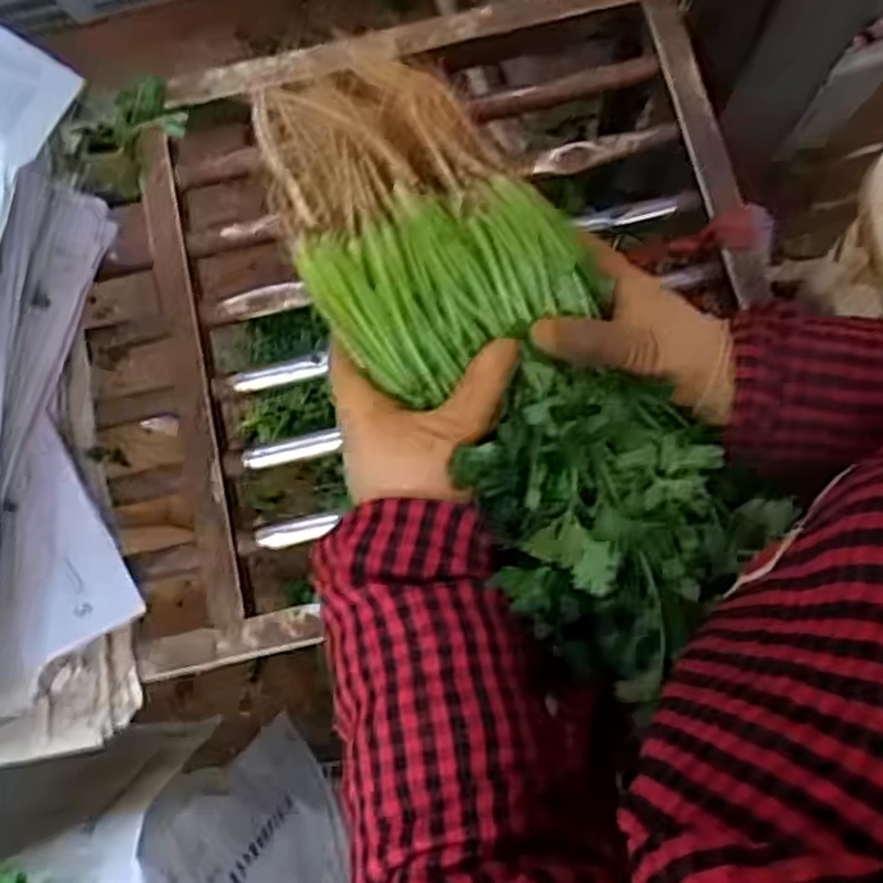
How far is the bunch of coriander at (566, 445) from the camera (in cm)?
44.9
